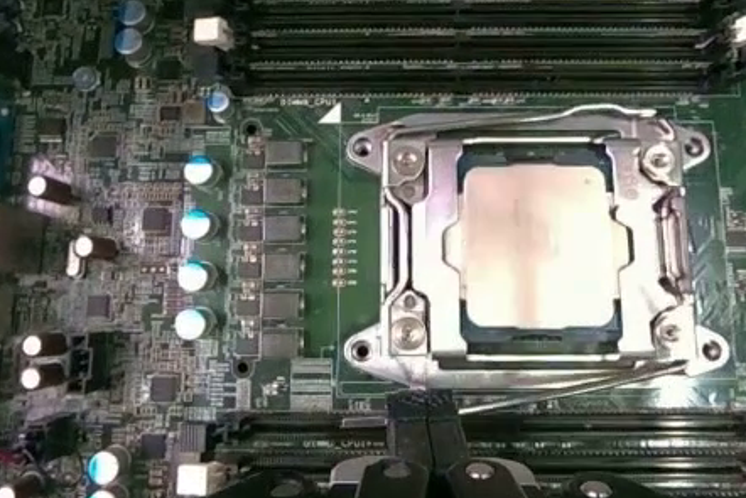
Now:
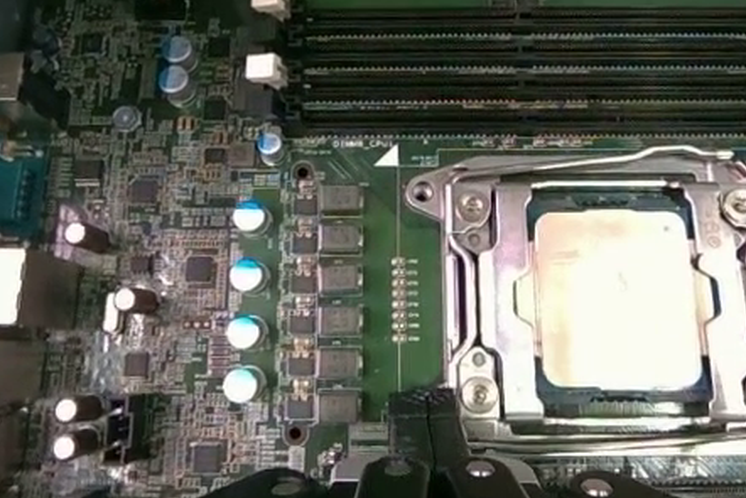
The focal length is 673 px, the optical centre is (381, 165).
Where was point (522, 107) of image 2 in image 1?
[459, 67]
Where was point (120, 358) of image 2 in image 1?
[83, 300]
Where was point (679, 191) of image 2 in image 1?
[601, 147]
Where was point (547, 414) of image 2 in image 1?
[470, 351]
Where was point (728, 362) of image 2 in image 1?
[638, 304]
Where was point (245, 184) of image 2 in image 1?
[198, 140]
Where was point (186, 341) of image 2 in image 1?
[143, 285]
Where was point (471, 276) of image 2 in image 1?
[405, 225]
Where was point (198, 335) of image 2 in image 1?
[154, 279]
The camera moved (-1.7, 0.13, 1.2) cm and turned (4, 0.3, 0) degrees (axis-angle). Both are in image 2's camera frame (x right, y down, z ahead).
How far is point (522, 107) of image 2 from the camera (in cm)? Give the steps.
Match in image 1: (459, 67)
Lens distortion: small
With the camera's turn undone = (459, 67) rotated by (-4, -0.3, 0) degrees = (455, 115)
Parallax in x = 455 - 522 = -67 px
Pixels from centre = 455 - 381 = 74 px
Depth = (focal length * move right - pixels from centre * move ahead) / parallax = (673 * (-1.7) - 74 * 1.2) / (-67) = (-1144.1 - 88.8) / (-67) = -1232.9 / (-67) = 18.4 cm
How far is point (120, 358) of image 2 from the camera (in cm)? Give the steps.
Match in image 1: (83, 300)
Lens distortion: small
With the camera's turn undone = (83, 300) rotated by (-4, -0.3, 0) degrees = (74, 350)
Parallax in x = 74 - 120 = -46 px
Pixels from centre = 74 - 381 = -307 px
Depth = (focal length * move right - pixels from centre * move ahead) / parallax = (673 * (-1.7) - (-307) * 1.2) / (-46) = (-1144.1 - (-368.4)) / (-46) = -775.7 / (-46) = 16.9 cm
